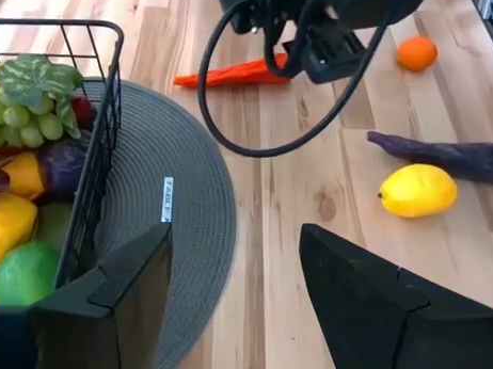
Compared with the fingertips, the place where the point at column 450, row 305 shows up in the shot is lower.
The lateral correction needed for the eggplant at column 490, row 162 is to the right.
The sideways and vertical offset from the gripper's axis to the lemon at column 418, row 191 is 6.9 inches right and 2.3 inches down.
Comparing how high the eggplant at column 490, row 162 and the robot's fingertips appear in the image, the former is higher.
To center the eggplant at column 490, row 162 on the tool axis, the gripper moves 10.2 inches right and 1.6 inches down.
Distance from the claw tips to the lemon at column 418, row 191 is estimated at 10.4 inches.
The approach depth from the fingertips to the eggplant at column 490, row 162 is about 8.7 inches.
